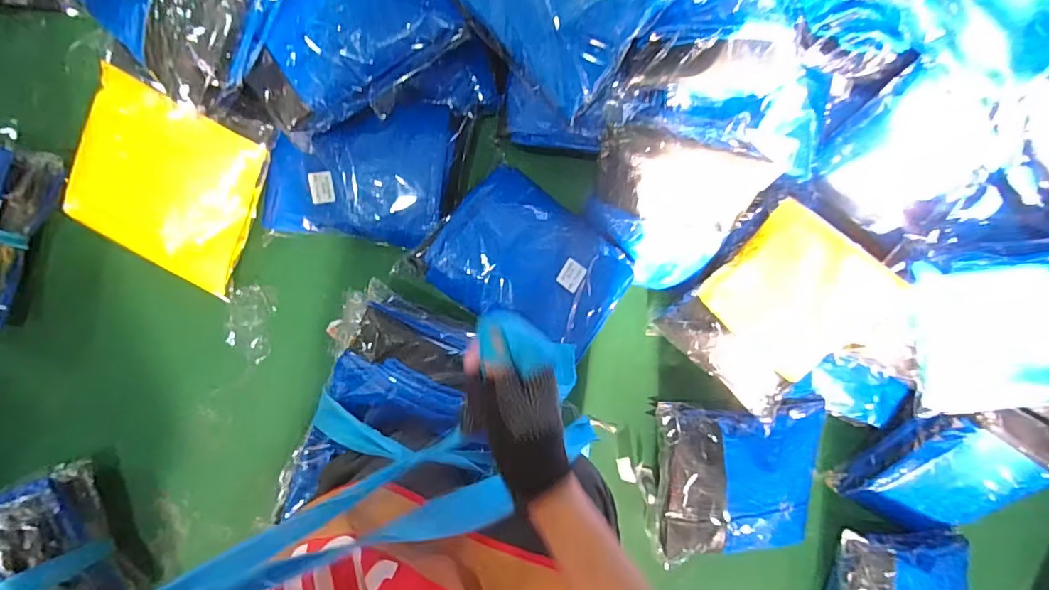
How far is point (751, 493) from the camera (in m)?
0.71
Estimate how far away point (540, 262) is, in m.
0.65
